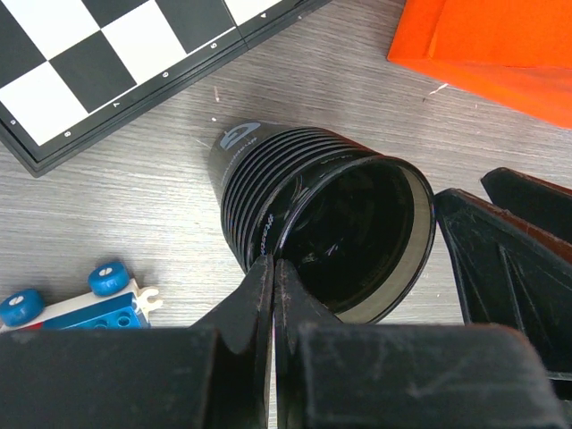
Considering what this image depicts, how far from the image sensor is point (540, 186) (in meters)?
0.185

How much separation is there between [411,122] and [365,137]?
0.044 m

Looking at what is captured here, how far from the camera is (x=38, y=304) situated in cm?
27.5

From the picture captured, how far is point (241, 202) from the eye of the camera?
0.173 meters

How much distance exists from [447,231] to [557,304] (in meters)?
0.051

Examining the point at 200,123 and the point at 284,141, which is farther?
the point at 200,123

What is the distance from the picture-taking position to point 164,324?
0.329 m

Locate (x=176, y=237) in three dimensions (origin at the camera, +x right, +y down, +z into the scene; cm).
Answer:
(-8.6, 1.8, 30.3)

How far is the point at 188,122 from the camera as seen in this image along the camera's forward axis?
0.274 m

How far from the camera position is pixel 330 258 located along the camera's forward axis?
8.24 inches

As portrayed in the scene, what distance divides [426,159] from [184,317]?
254mm

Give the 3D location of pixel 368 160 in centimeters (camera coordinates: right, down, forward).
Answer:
(3.3, -2.2, 15.5)

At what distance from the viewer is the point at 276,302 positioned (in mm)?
99

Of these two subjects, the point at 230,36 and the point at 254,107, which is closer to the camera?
the point at 230,36

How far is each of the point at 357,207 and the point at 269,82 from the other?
0.127 m

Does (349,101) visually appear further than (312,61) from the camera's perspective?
Yes

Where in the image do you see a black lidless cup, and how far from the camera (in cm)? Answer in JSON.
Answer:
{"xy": [329, 232], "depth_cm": 21.2}

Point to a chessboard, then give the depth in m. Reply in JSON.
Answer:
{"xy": [79, 63], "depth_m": 0.223}

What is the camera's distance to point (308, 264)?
8.12 inches

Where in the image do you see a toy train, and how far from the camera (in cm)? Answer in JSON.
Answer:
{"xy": [79, 304], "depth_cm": 27.7}
